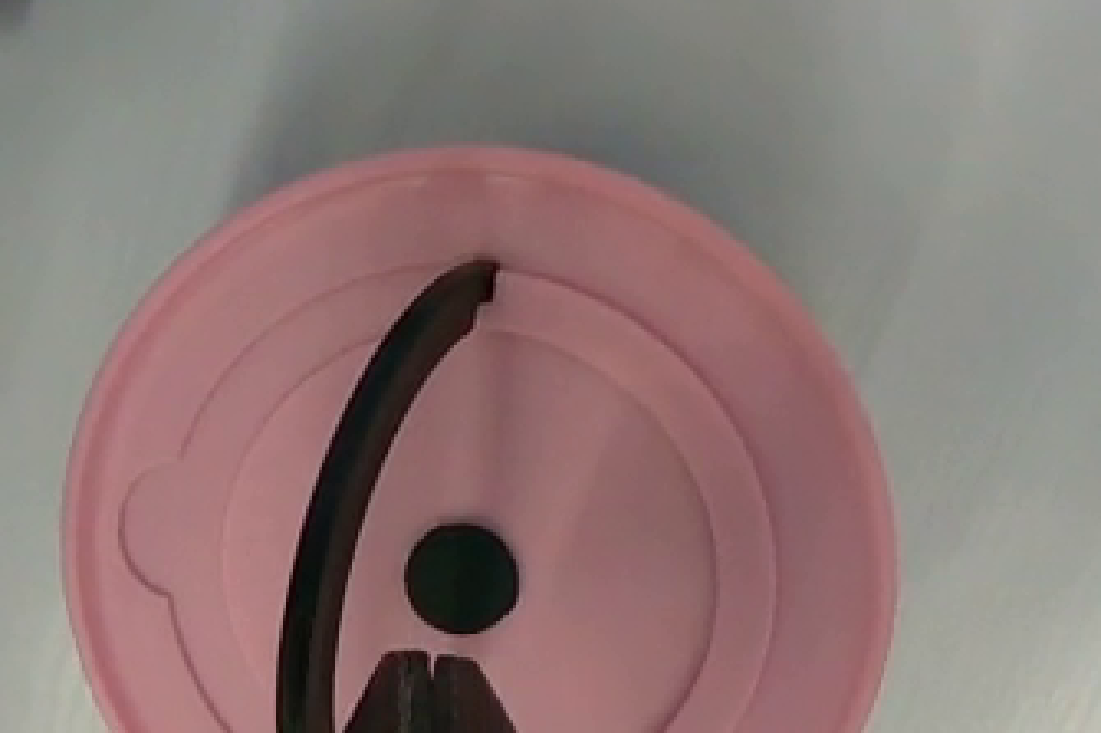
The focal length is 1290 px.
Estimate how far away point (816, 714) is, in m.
0.184
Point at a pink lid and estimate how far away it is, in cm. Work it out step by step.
Location: (649, 422)
Edge pixels: (71, 472), (892, 550)
Apparent size = sqrt((892 - 71)^2 + (550 - 472)^2) = 825 px
Physical size: about 11.9 cm
Distance from the camera = focal length * physical size / apparent size = 1290 * 11.9 / 825 = 18.6 cm
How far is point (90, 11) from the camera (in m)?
0.250
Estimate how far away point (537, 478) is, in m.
0.183
